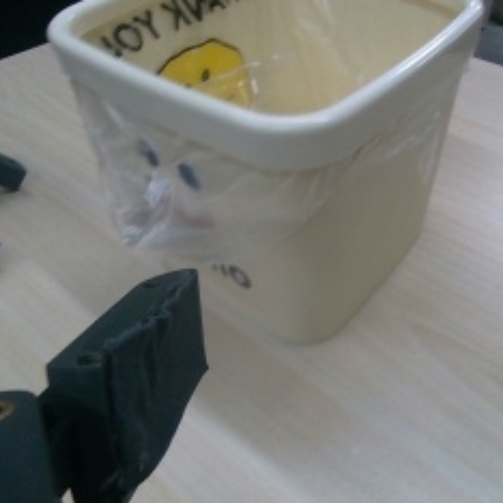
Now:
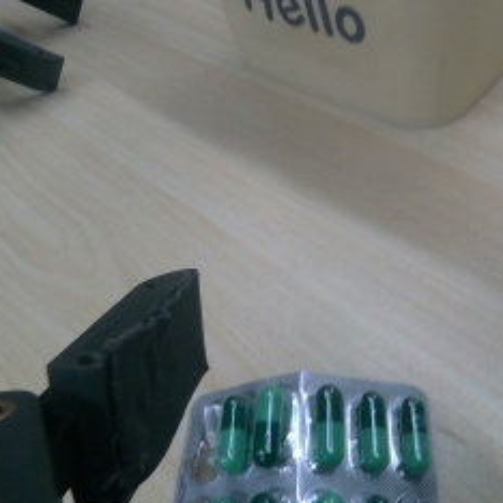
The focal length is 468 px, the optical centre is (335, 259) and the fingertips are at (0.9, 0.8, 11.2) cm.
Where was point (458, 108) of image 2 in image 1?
[331, 327]
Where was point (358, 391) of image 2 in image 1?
out of view
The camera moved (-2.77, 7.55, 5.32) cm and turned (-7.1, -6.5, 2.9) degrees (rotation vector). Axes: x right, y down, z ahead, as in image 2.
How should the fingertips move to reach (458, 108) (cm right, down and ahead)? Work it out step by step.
In image 1: (331, 327)
Lens distortion: small
With the camera's turn undone = (331, 327) rotated by (7.1, 6.5, -2.9) degrees = (386, 267)
Shift in y = 267 - 108 = 159 px
Pixels from centre = 267 - 259 = 8 px
Depth = (focal length * move down - pixels from centre * move ahead) / shift = (468 * 7.55 - 8 * 5.32) / 159 = (3533.4 - 42.56) / 159 = 3490.84 / 159 = 22.0 cm
Right of the camera = (x - centre x) * depth / focal length = (458 - 335) * 22.0 / 468 = 5.8 cm
Down from the camera = (y - centre y) * depth / focal length = (108 - 259) * 22.0 / 468 = -7.1 cm
Offset = (right, down, depth) - fingertips = (5.8, -7.1, 22.0) - (0.9, 0.8, 11.2) = (4.9, -7.9, 10.8) cm
If I closed now, would that point be between the fingertips? no
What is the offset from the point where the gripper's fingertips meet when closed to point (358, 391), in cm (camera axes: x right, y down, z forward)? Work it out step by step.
In image 1: out of view, so can't triangulate
Depth: about 13.0 cm
Right of the camera = (x - centre x) * depth / focal length = (358 - 335) * 13.0 / 468 = 0.6 cm
Down from the camera = (y - centre y) * depth / focal length = (391 - 259) * 13.0 / 468 = 3.7 cm
Offset = (right, down, depth) - fingertips = (0.6, 3.7, 13.0) - (0.9, 0.8, 11.2) = (-0.3, 2.9, 1.8) cm
If I closed now, would that point be between the fingertips? no
